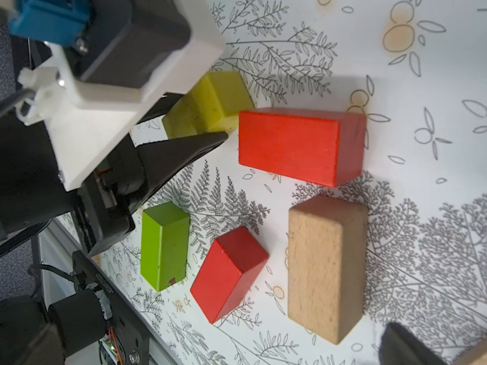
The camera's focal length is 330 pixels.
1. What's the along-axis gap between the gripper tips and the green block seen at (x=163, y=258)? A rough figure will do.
14 cm
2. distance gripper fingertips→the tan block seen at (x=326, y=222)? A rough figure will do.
8 cm
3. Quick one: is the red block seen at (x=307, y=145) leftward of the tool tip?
No
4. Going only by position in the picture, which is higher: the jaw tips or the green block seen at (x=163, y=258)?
The green block seen at (x=163, y=258)
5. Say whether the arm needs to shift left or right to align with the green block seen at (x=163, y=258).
Left
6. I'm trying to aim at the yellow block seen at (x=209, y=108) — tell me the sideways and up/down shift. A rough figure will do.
1 cm left, 2 cm up
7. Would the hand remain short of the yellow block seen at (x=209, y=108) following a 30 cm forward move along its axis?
No
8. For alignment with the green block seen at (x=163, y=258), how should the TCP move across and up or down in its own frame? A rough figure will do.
4 cm left, 10 cm down
